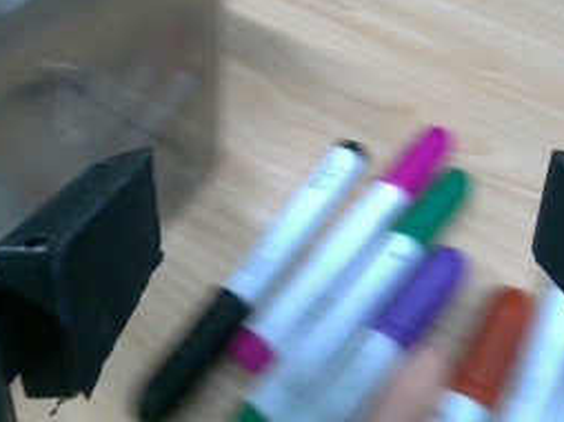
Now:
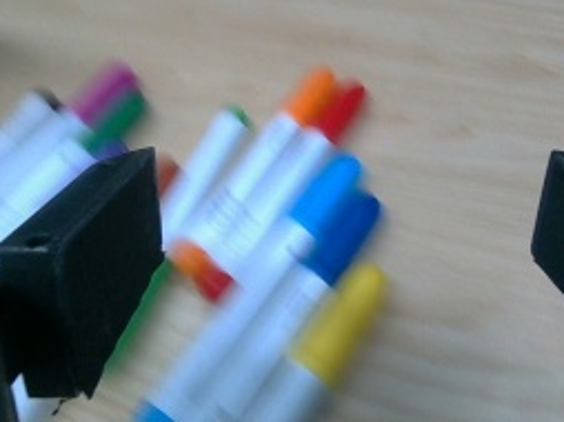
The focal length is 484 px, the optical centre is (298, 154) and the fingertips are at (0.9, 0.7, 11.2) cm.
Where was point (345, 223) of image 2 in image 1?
out of view
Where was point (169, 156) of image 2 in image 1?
[512, 280]
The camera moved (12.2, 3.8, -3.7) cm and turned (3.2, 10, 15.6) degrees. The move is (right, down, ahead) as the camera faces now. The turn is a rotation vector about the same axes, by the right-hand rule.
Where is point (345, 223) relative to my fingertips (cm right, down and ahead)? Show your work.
Same point in image 1: out of view, so can't triangulate
Depth ≈ 19.6 cm
Right of the camera = (x − centre x) × depth ÷ focal length = (345 − 298) × 19.6 ÷ 484 = 1.9 cm
Down from the camera = (y − centre y) × depth ÷ focal length = (223 − 154) × 19.6 ÷ 484 = 2.8 cm
From the fingertips = (right, down, depth) − fingertips = (1.9, 2.8, 19.6) − (0.9, 0.7, 11.2) = (1.0, 2.1, 8.4) cm
Between the fingers? no
